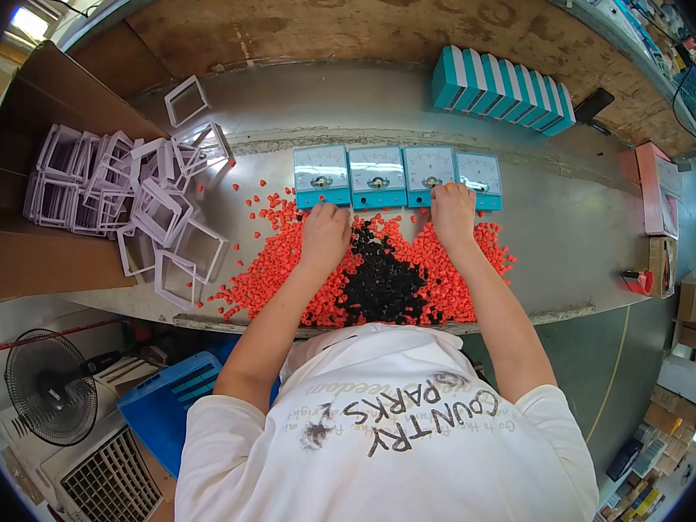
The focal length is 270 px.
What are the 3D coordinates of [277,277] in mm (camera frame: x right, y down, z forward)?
(-134, 31, 496)

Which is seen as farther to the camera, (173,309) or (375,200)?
(173,309)

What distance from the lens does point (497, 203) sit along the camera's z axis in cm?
46.9

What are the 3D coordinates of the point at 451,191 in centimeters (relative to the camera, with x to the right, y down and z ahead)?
(17.0, -11.4, 40.5)

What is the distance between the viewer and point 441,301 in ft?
1.632

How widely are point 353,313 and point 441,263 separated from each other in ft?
0.638

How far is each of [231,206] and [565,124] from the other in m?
0.794

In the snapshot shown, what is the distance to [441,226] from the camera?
402 millimetres

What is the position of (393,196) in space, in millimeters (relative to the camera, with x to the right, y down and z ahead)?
(83, -118, 472)

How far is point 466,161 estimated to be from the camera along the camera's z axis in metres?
0.461

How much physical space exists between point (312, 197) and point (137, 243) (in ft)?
1.646

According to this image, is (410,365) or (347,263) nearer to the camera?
(410,365)

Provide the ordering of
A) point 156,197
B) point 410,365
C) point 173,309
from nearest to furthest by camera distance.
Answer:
1. point 410,365
2. point 156,197
3. point 173,309

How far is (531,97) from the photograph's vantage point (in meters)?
0.388

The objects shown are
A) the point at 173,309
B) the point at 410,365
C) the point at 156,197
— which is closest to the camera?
the point at 410,365

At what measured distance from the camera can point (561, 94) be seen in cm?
38.6

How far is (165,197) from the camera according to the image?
43.8 centimetres

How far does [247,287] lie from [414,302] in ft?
1.070

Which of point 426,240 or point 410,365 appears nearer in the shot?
point 410,365

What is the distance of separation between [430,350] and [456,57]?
537 millimetres

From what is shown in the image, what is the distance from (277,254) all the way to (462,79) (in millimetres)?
502

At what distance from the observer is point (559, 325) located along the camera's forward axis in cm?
120.7

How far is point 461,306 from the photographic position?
49.5 cm
